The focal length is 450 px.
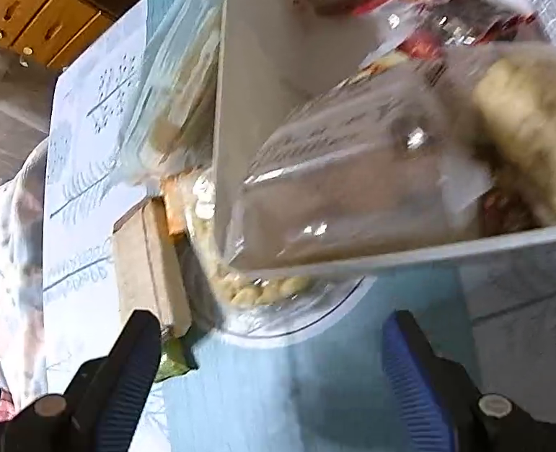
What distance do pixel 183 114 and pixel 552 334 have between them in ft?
0.774

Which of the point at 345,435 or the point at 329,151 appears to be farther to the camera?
the point at 345,435

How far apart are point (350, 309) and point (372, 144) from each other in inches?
5.17

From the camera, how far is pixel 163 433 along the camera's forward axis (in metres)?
0.310

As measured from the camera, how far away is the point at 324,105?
0.590 feet

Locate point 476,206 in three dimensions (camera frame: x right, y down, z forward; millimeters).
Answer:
(62, -5, 129)

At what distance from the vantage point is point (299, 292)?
0.247 meters

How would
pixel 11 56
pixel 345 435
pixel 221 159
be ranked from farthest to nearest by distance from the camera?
1. pixel 11 56
2. pixel 345 435
3. pixel 221 159

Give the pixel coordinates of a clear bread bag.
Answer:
(342, 168)

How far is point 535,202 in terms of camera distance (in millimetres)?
141

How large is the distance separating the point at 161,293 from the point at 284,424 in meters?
0.122

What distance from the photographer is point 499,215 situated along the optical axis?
0.483 ft

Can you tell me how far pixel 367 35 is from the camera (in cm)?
27.1

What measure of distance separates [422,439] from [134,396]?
6.6cm

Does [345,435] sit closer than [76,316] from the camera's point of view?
Yes

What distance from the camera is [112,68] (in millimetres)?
462

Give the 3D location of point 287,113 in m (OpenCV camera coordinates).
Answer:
(0.006, -0.066, 0.256)

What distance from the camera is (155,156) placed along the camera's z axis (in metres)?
0.257
